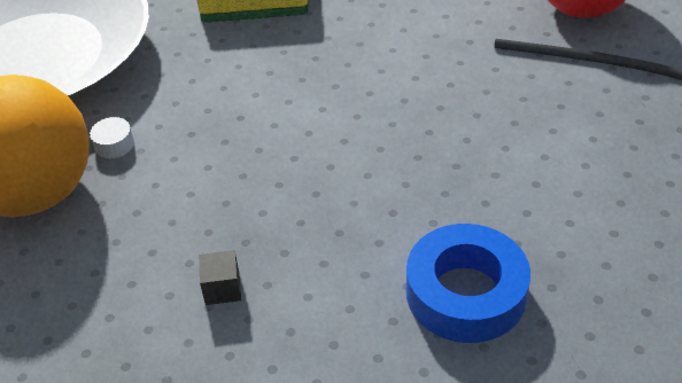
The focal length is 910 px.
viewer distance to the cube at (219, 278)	442 millimetres
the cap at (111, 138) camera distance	525 millimetres
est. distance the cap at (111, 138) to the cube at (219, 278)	134 millimetres
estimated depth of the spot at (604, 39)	585 millimetres
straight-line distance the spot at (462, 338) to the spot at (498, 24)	252 millimetres
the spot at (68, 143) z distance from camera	470 millimetres
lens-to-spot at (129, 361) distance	432 millimetres
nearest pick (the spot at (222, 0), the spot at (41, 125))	the spot at (41, 125)
